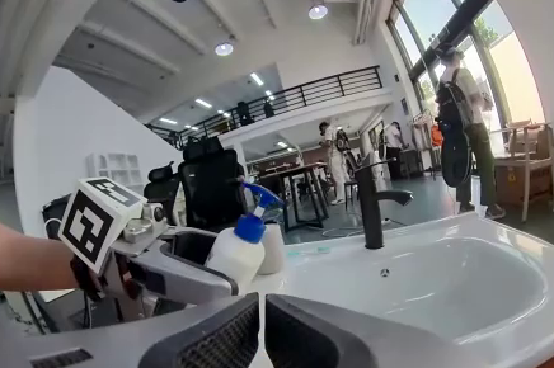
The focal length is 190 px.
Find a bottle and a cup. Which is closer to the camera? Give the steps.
Bottle: at (240, 240), depth ≈ 18.6 cm
Cup: at (271, 243), depth ≈ 39.2 cm
Comparison: 18.6 < 39.2
Closer: bottle
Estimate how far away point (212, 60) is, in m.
6.349
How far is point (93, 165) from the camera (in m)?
2.725
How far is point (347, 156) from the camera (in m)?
3.562
